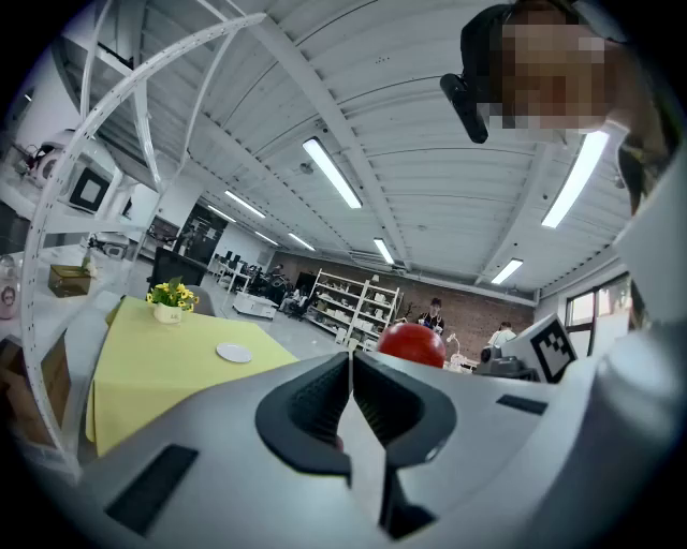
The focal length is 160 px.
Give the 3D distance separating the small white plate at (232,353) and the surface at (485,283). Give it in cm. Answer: 533.0cm
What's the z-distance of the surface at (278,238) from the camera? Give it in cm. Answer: 516.6cm
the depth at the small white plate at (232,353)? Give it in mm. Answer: 551mm
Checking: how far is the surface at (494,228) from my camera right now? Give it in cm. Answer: 206.7cm
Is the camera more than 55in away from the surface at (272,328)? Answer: Yes
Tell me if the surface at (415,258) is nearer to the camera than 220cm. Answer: No
